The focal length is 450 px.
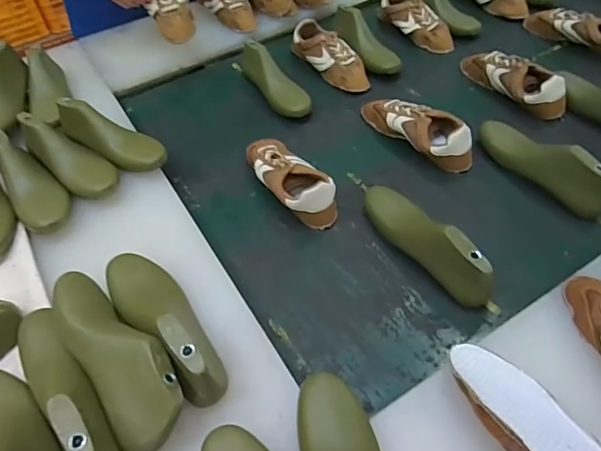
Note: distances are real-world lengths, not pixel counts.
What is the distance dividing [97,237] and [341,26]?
739mm

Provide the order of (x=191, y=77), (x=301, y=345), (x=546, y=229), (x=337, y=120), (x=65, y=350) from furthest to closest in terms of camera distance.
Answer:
1. (x=191, y=77)
2. (x=337, y=120)
3. (x=546, y=229)
4. (x=301, y=345)
5. (x=65, y=350)

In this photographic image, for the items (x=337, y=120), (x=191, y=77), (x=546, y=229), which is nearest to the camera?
(x=546, y=229)

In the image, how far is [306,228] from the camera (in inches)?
29.67

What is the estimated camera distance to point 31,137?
2.516 ft

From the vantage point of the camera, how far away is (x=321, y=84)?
40.24 inches

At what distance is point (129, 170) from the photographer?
2.503 ft

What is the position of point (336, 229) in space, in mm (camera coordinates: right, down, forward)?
(59, 7, 748)

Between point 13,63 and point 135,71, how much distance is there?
23.6 cm

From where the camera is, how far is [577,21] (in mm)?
1023

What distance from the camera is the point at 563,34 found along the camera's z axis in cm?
105.9

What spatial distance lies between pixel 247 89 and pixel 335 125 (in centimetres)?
24.1

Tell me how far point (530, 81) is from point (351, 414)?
76.0 centimetres

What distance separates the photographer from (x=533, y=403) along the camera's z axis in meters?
0.486

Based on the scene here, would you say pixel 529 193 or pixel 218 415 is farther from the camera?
pixel 529 193

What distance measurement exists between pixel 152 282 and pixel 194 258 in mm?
82

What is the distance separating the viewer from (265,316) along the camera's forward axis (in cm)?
65.8

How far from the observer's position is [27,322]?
0.576 m

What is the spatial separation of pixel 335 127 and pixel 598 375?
0.594 meters

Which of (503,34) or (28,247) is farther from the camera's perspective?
(503,34)

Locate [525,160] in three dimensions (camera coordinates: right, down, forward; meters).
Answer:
(0.387, -0.112, 0.789)

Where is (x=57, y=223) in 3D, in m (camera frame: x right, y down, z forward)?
(-0.378, -0.004, 0.696)

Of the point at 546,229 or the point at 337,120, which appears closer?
the point at 546,229
